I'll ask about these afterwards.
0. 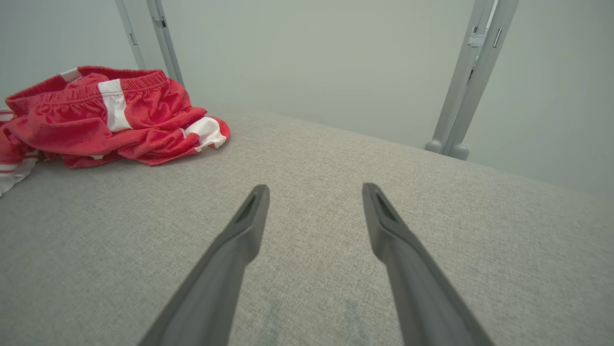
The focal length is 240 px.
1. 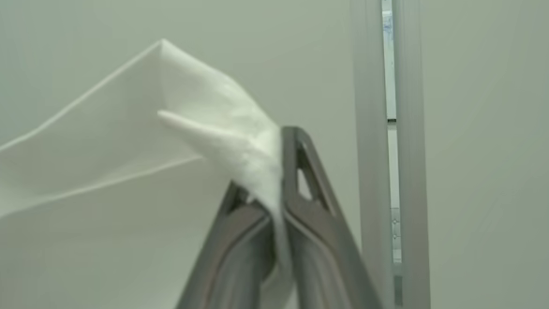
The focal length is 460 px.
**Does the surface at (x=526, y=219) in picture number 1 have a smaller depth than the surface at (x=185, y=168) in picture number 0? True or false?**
false

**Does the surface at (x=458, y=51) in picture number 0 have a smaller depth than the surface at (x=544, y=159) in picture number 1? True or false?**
false

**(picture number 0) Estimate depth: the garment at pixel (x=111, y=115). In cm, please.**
27.0

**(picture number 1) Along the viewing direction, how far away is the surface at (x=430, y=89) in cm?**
43.6

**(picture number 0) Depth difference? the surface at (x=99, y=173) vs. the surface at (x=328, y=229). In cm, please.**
7.5

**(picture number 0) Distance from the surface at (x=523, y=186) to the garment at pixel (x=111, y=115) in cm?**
47.0

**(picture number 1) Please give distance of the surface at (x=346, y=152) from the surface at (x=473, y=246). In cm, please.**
14.1

